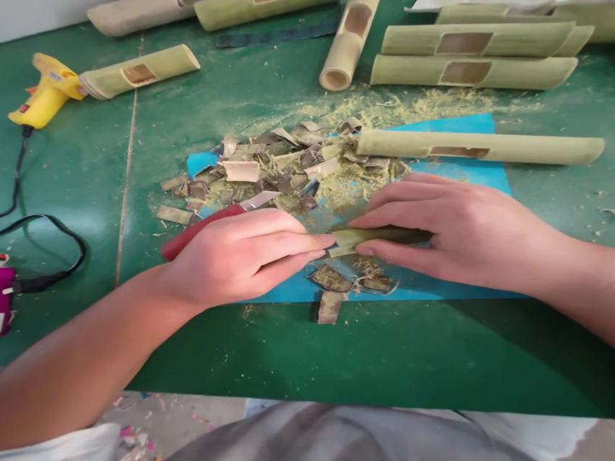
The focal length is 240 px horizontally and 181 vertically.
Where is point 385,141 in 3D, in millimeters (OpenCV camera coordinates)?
(66, -100, 202)

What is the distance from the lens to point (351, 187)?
22.4cm

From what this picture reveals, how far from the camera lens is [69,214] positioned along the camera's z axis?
270mm

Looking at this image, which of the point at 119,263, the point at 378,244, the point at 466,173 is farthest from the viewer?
the point at 119,263

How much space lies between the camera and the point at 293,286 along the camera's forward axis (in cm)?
21.3

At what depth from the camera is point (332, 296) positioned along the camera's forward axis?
0.655ft

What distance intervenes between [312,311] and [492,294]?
0.143 m

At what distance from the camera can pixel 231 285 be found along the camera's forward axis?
14.6 cm

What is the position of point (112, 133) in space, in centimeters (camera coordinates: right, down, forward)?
(-23.9, -15.7, 28.5)

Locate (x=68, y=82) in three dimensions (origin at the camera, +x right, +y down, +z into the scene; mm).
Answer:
(-296, -243, 287)

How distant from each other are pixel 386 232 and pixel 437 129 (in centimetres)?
14.1

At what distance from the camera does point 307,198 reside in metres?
0.220

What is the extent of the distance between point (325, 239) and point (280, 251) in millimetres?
44

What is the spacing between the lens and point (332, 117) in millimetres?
242

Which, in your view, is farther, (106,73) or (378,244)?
(106,73)

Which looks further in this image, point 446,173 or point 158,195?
point 158,195

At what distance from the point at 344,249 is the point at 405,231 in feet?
0.163

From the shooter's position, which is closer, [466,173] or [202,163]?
[466,173]

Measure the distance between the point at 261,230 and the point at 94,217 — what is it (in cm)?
24.5

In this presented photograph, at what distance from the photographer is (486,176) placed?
20.8 centimetres

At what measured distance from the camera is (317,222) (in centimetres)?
22.0

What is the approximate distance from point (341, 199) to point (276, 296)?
0.438 feet

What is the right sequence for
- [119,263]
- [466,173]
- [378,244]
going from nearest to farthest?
1. [378,244]
2. [466,173]
3. [119,263]
